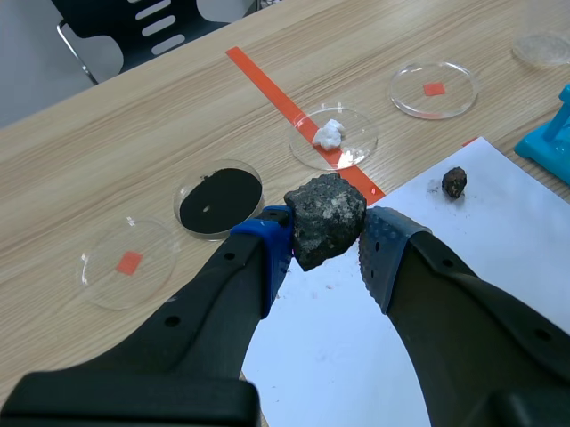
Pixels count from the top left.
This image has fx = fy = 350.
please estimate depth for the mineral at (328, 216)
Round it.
0.14 m

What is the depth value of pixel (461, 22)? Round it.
0.44 m

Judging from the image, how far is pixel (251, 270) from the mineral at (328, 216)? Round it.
0.05 m

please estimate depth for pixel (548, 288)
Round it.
0.26 m

